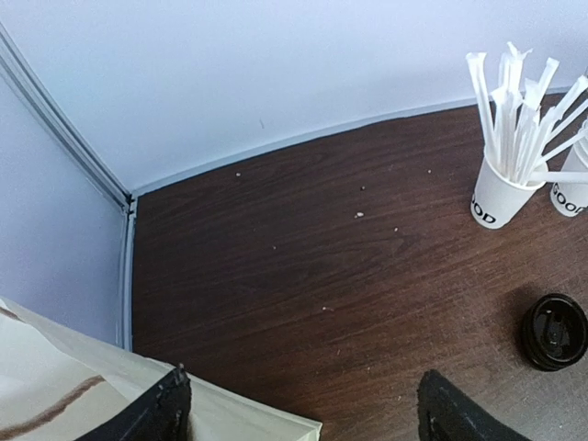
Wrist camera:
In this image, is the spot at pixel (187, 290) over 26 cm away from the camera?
yes
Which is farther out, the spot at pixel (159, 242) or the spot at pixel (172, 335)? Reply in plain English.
Of the spot at pixel (159, 242) and the spot at pixel (172, 335), the camera is farther from the spot at pixel (159, 242).
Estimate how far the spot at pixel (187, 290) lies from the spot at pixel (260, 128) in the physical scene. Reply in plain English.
The estimated distance from the spot at pixel (187, 290) to the spot at pixel (260, 128) is 29.8 cm.
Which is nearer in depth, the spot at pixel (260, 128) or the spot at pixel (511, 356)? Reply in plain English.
In this photo, of the spot at pixel (260, 128) and the spot at pixel (511, 356), the one closer to the camera is the spot at pixel (511, 356).
